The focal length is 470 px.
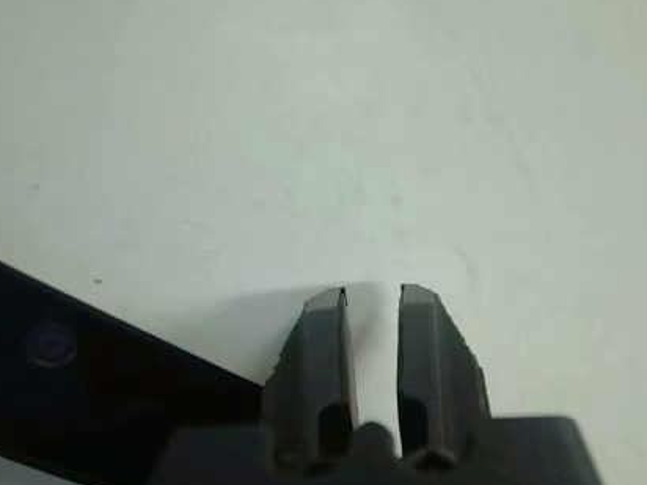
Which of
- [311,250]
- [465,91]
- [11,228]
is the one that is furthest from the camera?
[465,91]

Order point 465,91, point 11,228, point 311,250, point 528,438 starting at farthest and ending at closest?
point 465,91, point 311,250, point 11,228, point 528,438

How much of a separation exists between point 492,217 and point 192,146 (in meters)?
0.087

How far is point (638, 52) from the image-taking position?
6.95 inches

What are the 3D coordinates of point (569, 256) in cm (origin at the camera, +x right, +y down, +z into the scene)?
(8.4, 0.4, 15.3)

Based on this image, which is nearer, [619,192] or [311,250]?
[311,250]

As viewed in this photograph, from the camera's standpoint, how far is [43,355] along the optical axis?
0.092 m

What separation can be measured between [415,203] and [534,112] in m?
0.058

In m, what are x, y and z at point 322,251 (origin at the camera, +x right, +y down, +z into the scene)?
(0.000, 0.002, 0.121)

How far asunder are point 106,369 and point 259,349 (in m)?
0.032

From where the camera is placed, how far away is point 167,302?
106 mm

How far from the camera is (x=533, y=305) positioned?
0.145m

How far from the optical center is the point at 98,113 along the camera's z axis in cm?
10.7

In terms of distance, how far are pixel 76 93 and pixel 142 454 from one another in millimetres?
74

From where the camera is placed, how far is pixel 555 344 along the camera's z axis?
0.481 feet

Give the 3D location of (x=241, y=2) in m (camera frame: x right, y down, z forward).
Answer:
(-0.018, -0.055, 0.122)

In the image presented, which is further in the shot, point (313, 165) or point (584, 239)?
point (584, 239)

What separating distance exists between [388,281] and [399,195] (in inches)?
0.96

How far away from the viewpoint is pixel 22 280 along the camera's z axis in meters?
0.095

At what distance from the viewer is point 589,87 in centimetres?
16.5

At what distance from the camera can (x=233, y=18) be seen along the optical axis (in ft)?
0.396

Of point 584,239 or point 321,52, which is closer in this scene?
point 321,52

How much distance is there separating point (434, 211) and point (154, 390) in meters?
0.086
